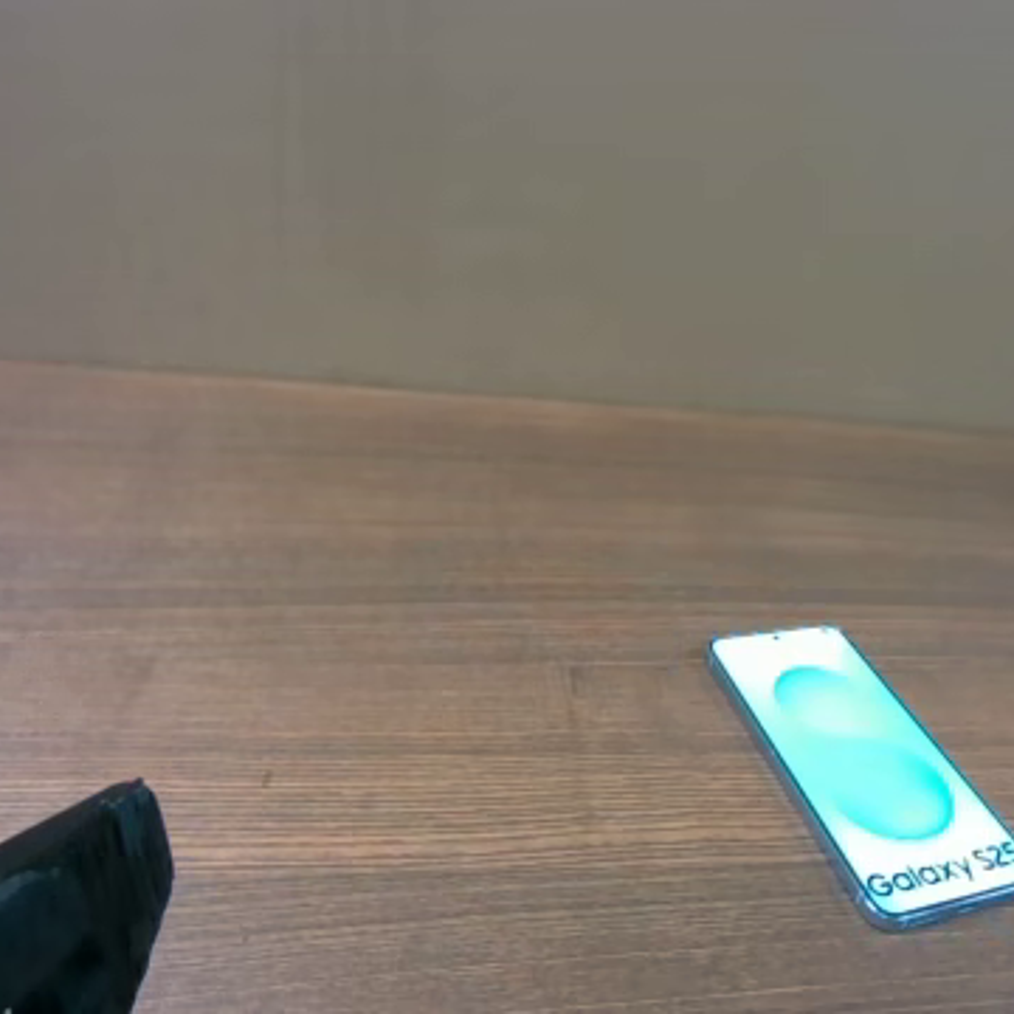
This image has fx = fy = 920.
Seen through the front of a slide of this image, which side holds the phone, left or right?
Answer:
Right.
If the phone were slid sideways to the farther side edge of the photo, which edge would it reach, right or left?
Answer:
Left.
